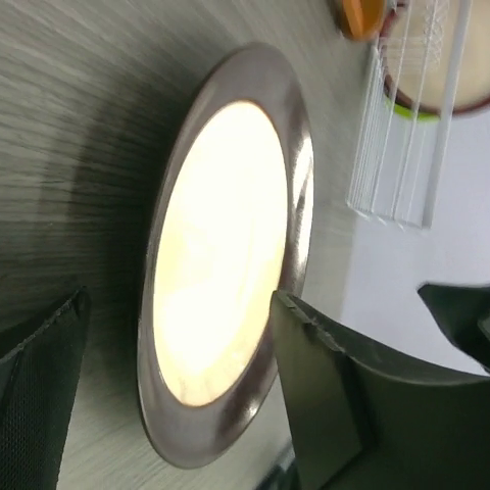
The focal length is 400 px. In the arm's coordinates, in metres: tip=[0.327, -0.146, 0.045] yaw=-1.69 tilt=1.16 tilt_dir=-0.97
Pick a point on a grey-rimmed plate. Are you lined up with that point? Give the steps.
Grey-rimmed plate: at (189, 436)
Where the gripper would land if lowered straight down: (107, 281)
Gap right in the image ≈ 0.028 m
Gap up in the image ≈ -0.084 m
Image right, in the arm's axes = (cos(yaw), sin(yaw)) = (cos(-1.69), sin(-1.69)) = (-0.119, -0.993)
Image up, in the arm's axes = (-sin(yaw), cos(yaw)) = (0.993, -0.119)
Move = gap right × image right + gap up × image up = 0.028 × (-0.119, -0.993) + (-0.084) × (0.993, -0.119) = (-0.087, -0.018) m
Goal = tip + move = (0.327, -0.146) + (-0.087, -0.018) = (0.240, -0.164) m
Length of the move = √((-0.087)² + (-0.018)²) = 0.089 m
Lined up (within 0.02 m)? 0.089 ≥ 0.02, so no
